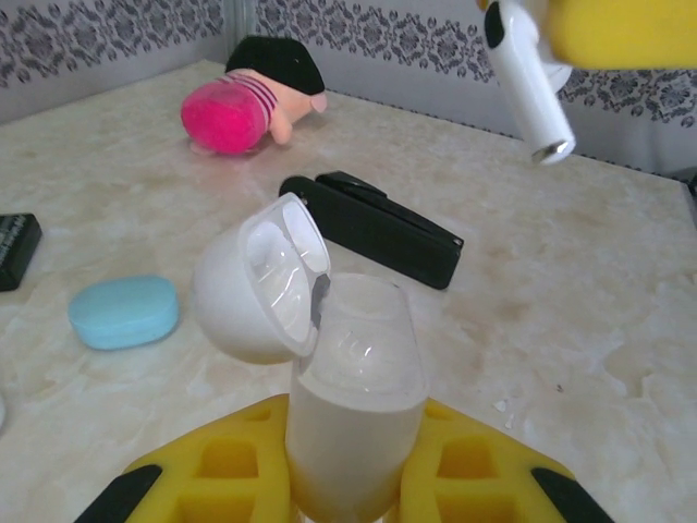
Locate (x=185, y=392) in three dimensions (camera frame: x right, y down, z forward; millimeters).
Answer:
(-86, 71, 236)

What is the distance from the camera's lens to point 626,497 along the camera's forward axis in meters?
0.212

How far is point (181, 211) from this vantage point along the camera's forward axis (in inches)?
14.49

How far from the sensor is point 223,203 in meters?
0.385

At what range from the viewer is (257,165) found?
0.443m

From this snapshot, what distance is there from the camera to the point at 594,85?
0.565 metres

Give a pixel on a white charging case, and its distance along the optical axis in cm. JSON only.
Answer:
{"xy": [354, 403], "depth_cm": 5.7}

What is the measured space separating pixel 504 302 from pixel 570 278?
7.3cm

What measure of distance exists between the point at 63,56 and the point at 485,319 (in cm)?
55.5

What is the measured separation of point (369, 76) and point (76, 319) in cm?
59.8

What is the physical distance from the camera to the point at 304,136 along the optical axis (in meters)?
0.507

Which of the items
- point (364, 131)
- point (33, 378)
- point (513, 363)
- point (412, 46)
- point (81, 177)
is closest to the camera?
point (33, 378)

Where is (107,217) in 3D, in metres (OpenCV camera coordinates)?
(-0.194, -0.040, 0.353)

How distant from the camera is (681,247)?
1.289 ft

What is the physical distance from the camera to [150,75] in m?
0.621

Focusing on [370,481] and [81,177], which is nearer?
[370,481]

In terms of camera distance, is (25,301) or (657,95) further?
(657,95)

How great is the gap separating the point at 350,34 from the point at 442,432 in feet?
2.349
